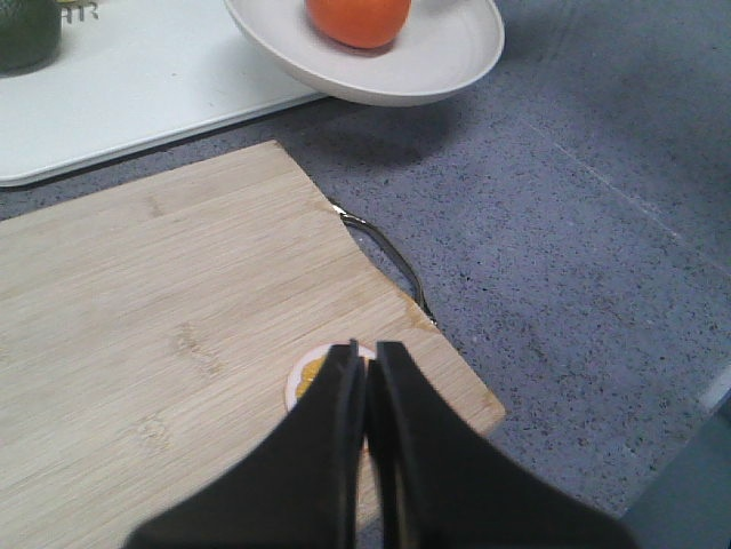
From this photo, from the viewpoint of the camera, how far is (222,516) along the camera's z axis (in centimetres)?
6.1

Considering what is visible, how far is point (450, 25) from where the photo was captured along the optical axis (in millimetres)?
426

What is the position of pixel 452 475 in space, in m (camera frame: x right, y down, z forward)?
(0.011, 0.028, 0.070)

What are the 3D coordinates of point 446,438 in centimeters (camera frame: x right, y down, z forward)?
(1.1, 2.7, 8.0)

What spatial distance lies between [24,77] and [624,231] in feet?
1.487

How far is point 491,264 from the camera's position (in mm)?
367

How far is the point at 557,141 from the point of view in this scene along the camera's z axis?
1.530ft

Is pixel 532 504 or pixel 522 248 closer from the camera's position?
pixel 532 504

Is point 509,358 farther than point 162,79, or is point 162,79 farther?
point 162,79

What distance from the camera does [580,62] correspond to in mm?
557

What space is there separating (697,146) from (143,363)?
1.548 ft

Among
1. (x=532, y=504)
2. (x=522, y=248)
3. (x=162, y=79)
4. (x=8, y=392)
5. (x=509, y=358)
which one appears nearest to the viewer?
(x=532, y=504)

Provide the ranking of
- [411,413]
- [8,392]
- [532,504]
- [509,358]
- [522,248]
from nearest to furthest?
[532,504]
[411,413]
[8,392]
[509,358]
[522,248]

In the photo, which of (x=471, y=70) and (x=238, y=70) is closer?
(x=471, y=70)

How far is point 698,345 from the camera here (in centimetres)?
34.8

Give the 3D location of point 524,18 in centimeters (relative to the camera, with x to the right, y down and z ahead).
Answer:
(17.0, -24.6, 60.4)

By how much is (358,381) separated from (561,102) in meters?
0.460

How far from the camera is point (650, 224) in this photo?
41.4 centimetres

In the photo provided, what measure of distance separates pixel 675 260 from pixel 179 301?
0.329m

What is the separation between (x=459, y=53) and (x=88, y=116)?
0.881ft

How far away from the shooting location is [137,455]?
24.7 centimetres

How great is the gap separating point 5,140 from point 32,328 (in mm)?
165

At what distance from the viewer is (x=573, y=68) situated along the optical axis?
549 mm
